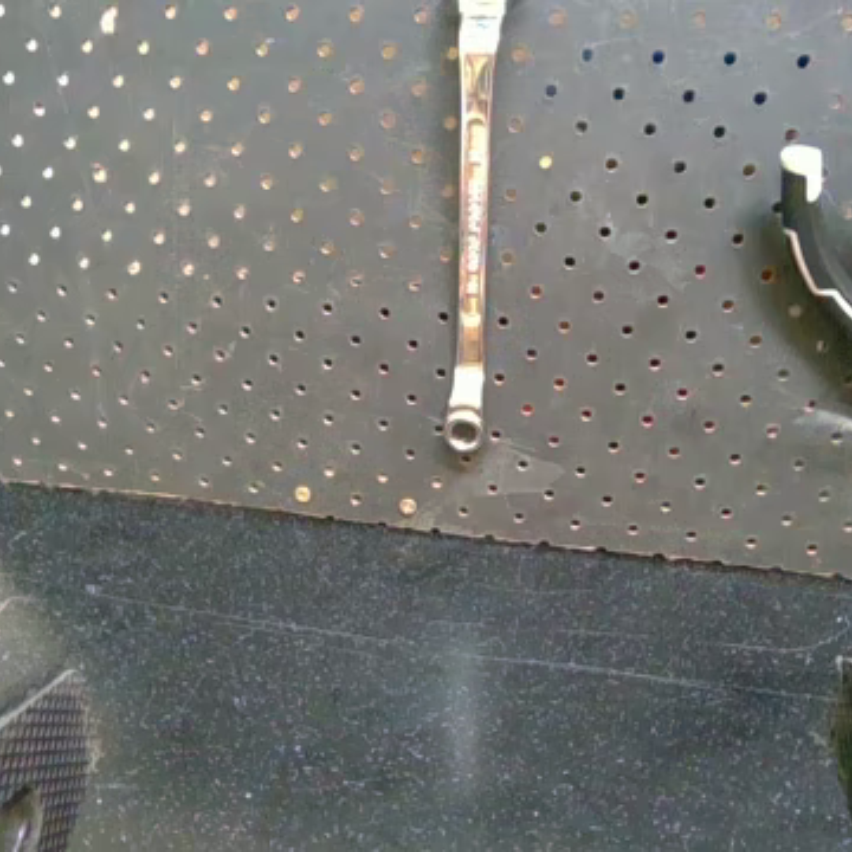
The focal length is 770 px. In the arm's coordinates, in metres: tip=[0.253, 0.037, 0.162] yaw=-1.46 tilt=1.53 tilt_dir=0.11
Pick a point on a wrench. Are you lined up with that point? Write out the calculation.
Wrench: pixel (469, 237)
Going straight down, the gripper lands: below the image
Gap right in the image ≈ -0.005 m
Gap up in the image ≈ 0.244 m
Image right, in the arm's axes = (cos(yaw), sin(yaw)) = (cos(-1.46), sin(-1.46)) = (0.111, -0.994)
Image up, in the arm's axes = (-sin(yaw), cos(yaw)) = (0.994, 0.111)
Move = gap right × image right + gap up × image up = -0.005 × (0.111, -0.994) + 0.244 × (0.994, 0.111) = (0.242, 0.032) m
Goal = tip + move = (0.253, 0.037) + (0.242, 0.032) = (0.495, 0.069) m
Length of the move = √(0.242² + 0.032²) = 0.244 m
Lined up (within 0.02 m)? 0.244 ≥ 0.02, so no
